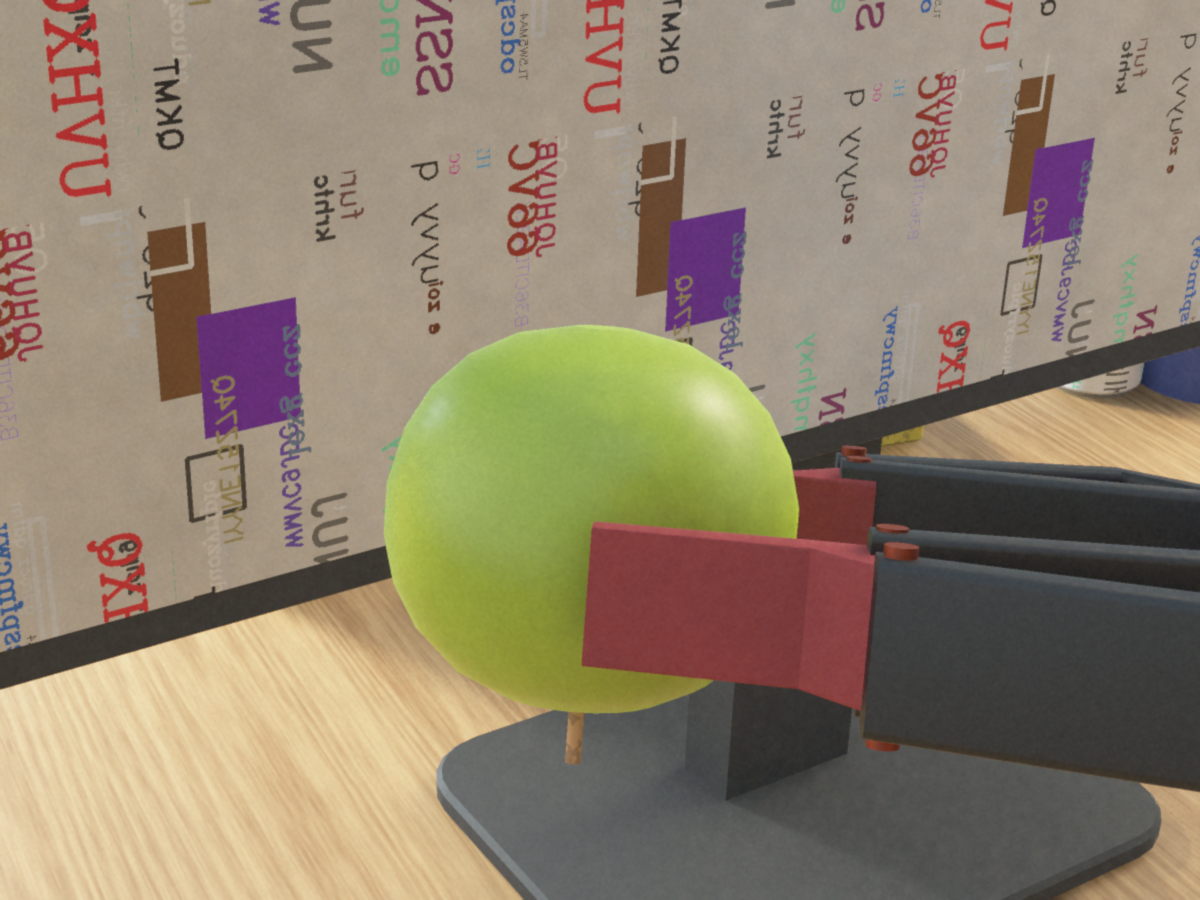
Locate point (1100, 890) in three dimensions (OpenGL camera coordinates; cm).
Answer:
(17.0, -15.0, -65.0)

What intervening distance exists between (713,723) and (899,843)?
0.246 ft

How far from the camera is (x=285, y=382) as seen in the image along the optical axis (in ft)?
1.61

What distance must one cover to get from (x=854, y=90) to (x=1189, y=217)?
172mm

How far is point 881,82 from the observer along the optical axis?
0.56 m

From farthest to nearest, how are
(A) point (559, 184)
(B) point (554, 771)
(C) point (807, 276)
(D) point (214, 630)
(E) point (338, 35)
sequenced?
(D) point (214, 630), (B) point (554, 771), (C) point (807, 276), (A) point (559, 184), (E) point (338, 35)

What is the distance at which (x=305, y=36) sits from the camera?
1.493 feet

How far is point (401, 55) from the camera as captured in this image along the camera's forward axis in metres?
0.47

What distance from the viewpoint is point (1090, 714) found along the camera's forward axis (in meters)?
0.24

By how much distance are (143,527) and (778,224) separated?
20.4 centimetres

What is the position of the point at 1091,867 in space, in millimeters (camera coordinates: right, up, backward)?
(167, -141, -648)

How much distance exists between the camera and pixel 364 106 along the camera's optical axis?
1.546 ft

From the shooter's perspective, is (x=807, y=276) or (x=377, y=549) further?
(x=807, y=276)

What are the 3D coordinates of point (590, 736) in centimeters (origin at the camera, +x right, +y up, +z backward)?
(-0.3, -10.5, -70.3)

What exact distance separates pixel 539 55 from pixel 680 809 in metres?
0.29

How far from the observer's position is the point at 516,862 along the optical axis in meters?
0.64

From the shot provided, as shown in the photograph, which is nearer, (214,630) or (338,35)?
(338,35)

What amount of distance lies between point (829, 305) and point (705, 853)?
0.632 ft

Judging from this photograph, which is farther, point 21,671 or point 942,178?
point 942,178

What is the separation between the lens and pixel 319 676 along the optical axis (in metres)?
0.75

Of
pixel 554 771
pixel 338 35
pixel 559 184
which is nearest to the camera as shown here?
pixel 338 35

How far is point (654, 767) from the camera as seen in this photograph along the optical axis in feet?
2.25

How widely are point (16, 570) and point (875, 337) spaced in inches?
10.79
